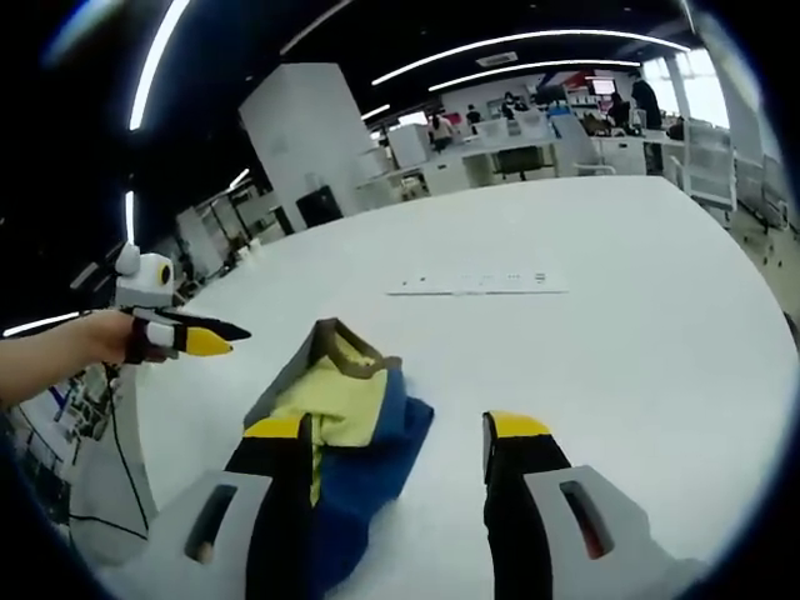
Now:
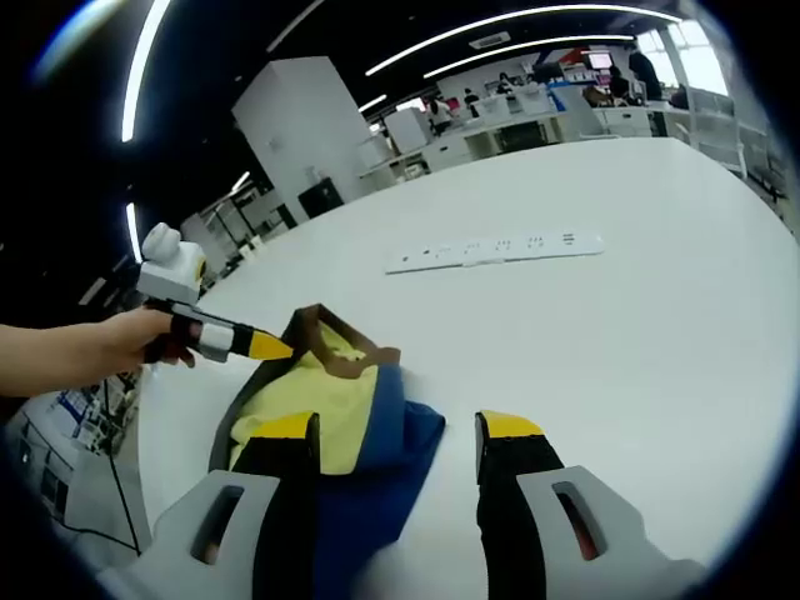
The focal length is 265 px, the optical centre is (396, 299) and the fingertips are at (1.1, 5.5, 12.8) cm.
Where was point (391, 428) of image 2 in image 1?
[397, 414]
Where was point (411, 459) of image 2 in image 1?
[409, 437]
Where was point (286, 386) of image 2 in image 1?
[310, 383]
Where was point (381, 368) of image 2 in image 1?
[389, 371]
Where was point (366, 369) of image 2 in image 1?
[377, 372]
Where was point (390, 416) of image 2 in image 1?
[396, 407]
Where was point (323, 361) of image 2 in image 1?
[337, 365]
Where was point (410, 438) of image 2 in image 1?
[409, 422]
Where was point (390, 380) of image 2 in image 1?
[396, 381]
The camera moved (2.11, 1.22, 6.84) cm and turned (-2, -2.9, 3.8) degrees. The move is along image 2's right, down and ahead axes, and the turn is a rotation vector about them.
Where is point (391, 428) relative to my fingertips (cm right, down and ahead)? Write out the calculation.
Match in image 1: (397, 414)
Lens distortion: small
Corrected for the turn = (397, 414) rotated by (2, 2.9, -3.8) degrees = (418, 403)
Parallax in x = 418 − 391 = 27 px
Pixels from centre = 418 − 396 = 22 px
Depth = (focal length × move right − pixels from centre × move ahead) ÷ parallax = (265 × 2.11 − 22 × 6.84) ÷ 27 = (559.15 − 150.48) ÷ 27 = 408.67 ÷ 27 = 15.1 cm
Right of the camera ≈ -0.3 cm
Down from the camera ≈ 8.0 cm
From the fingertips = (right, down, depth) − fingertips = (-0.3, 8.0, 15.1) − (1.1, 5.5, 12.8) = (-1.4, 2.5, 2.3) cm
Between the fingers? no
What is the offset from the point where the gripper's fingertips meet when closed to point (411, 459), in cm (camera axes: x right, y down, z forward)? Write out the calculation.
Match in image 1: (409, 437)
Lens distortion: too large to triangulate
Estimated depth ≈ 14.6 cm
Right of the camera ≈ 1.0 cm
Down from the camera ≈ 10.2 cm
From the fingertips = (right, down, depth) − fingertips = (1.0, 10.2, 14.6) − (1.1, 5.5, 12.8) = (-0.1, 4.7, 1.8) cm
Between the fingers? no
